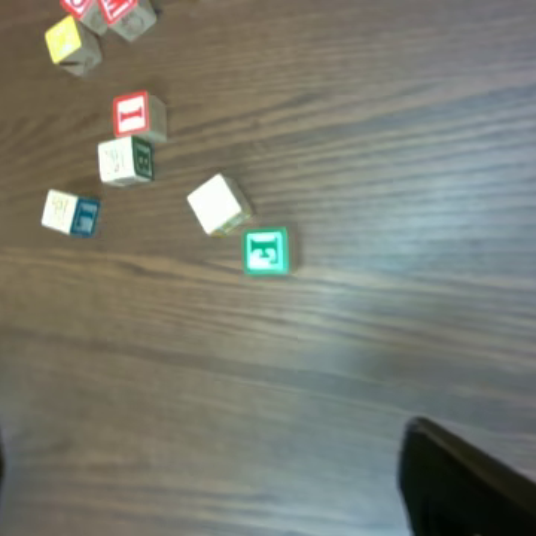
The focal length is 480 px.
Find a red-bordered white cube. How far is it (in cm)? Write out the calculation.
Position in the image: (137, 106)
Opposite edges: (113, 116), (166, 116)
Apparent size = 166 - 113 = 53 px
True size ≈ 3.9 cm
Distance = focal length * true size / apparent size = 480 * 3.9 / 53 = 35.3 cm
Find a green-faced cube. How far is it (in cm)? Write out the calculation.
Position in the image: (124, 154)
Opposite edges: (99, 163), (152, 159)
Apparent size = sqrt((152 - 99)^2 + (163 - 159)^2) = 53 px
True size ≈ 4.1 cm
Distance = focal length * true size / apparent size = 480 * 4.1 / 53 = 37.1 cm
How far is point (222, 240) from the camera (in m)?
0.36
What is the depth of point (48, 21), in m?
0.43
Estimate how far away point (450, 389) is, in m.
0.29
